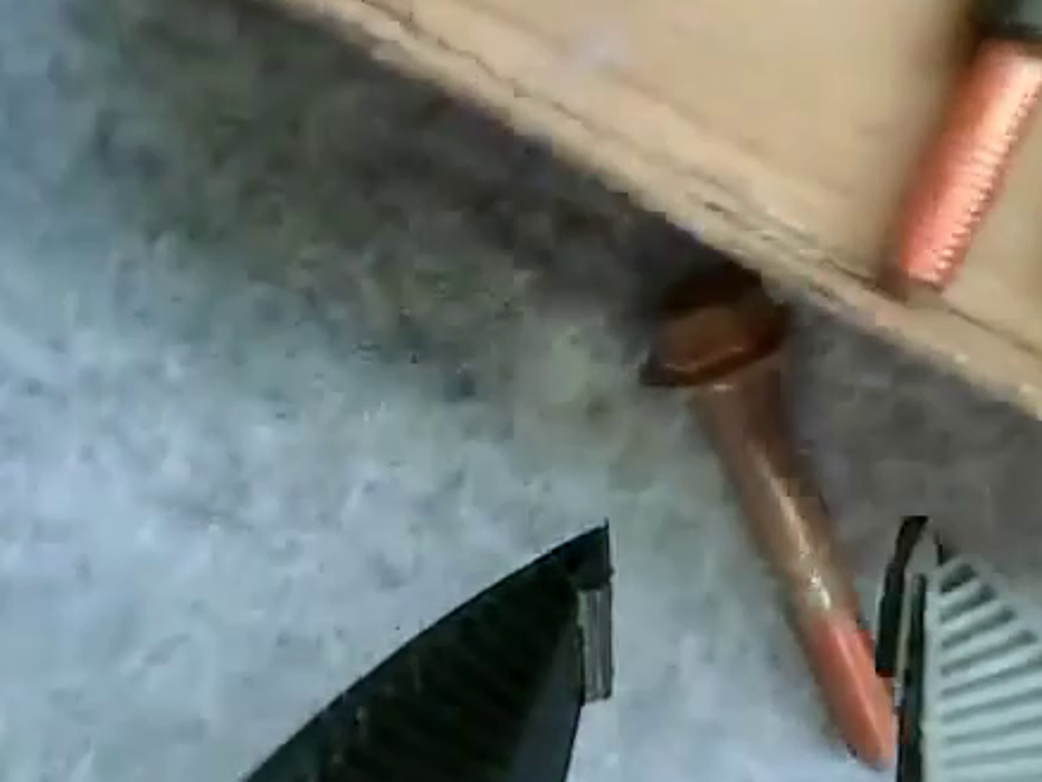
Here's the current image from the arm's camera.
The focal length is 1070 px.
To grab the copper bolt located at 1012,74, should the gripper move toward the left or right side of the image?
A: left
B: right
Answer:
B: right
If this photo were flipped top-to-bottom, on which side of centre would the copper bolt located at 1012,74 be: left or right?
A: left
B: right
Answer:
B: right
